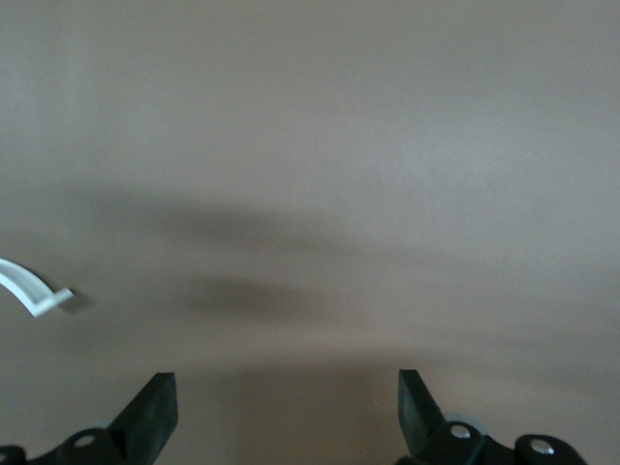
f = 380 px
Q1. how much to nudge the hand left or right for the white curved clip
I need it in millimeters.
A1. The lateral shift required before the jaws line up with the white curved clip is 243 millimetres to the left.

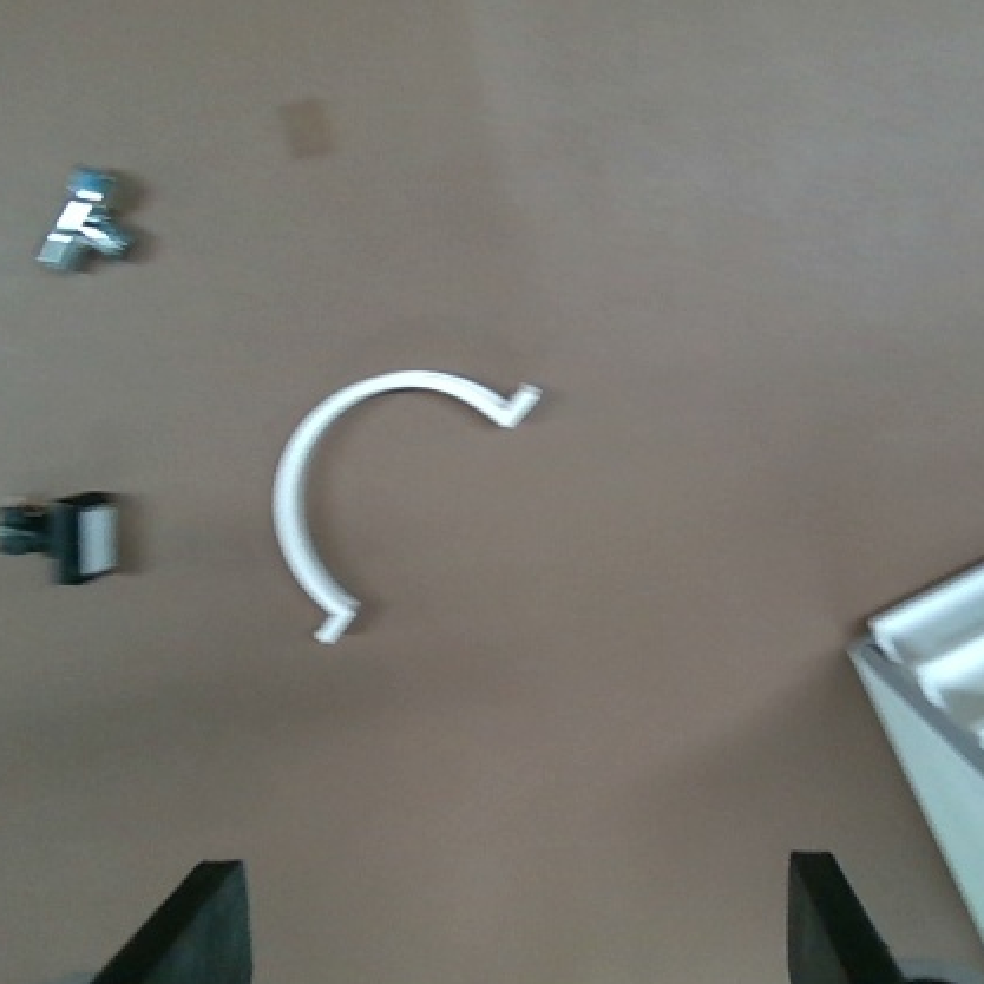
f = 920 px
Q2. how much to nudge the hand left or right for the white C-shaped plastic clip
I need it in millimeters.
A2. The lateral shift required before the jaws line up with the white C-shaped plastic clip is 33 millimetres to the left.

